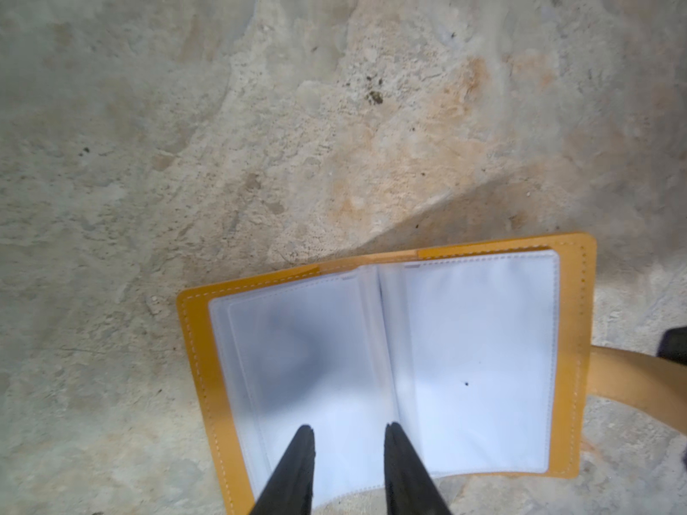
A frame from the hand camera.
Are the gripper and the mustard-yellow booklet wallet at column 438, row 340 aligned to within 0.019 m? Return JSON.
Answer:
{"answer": false}
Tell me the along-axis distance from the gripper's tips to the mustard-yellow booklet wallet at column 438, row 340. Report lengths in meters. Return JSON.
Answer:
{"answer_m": 0.038}
